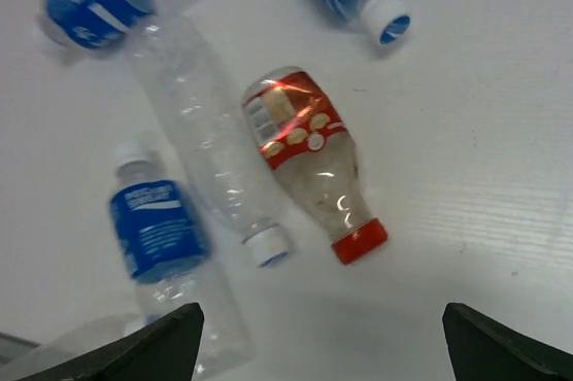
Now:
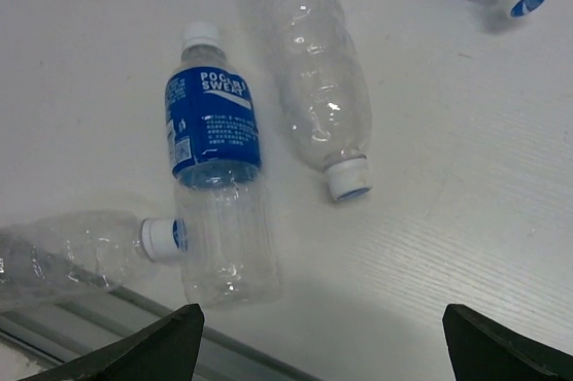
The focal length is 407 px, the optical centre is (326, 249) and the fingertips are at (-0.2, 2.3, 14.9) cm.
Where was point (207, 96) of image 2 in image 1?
[136, 212]
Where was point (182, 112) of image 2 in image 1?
[123, 231]
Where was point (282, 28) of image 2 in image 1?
[183, 126]
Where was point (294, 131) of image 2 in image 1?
[218, 214]
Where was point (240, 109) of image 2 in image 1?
[168, 212]
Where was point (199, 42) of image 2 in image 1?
[124, 162]
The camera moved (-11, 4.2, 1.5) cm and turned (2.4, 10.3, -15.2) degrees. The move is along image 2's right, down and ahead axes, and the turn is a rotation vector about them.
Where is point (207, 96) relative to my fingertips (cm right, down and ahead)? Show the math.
Same point in image 1: (136, 212)
Lens distortion: small
Corrected for the turn = (136, 212) rotated by (-2.4, -10.3, 15.2) degrees = (57, 162)
Parallax in x = 57 − 207 = -150 px
Pixels from centre = 57 − 326 = -269 px
Depth = (focal length × move right − pixels from centre × move ahead) ÷ parallax = (407 × (-11) − (-269) × 1.5) ÷ (-150) = (-4477 − (-403.5)) ÷ (-150) = -4073.5 ÷ (-150) = 27.2 cm
Right of the camera ≈ -8.0 cm
Down from the camera ≈ -10.4 cm
Offset = (right, down, depth) − fingertips = (-8.0, -10.4, 27.2) − (-0.2, 2.3, 14.9) = (-7.8, -12.7, 12.3) cm
Would the fingertips close on that exact spot? no
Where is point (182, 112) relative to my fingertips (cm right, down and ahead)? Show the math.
Same point in image 1: (123, 231)
Lens distortion: small
Corrected for the turn = (123, 231) rotated by (-2.4, -10.3, 15.2) degrees = (35, 178)
Parallax in x = 35 − 182 = -147 px
Pixels from centre = 35 − 326 = -291 px
Depth = (focal length × move right − pixels from centre × move ahead) ÷ parallax = (407 × (-11) − (-291) × 1.5) ÷ (-147) = (-4477 − (-436.5)) ÷ (-147) = -4040.5 ÷ (-147) = 27.5 cm
Right of the camera ≈ -9.8 cm
Down from the camera ≈ -9.4 cm
Offset = (right, down, depth) − fingertips = (-9.8, -9.4, 27.5) − (-0.2, 2.3, 14.9) = (-9.6, -11.7, 12.6) cm
Would the fingertips close on that exact spot? no
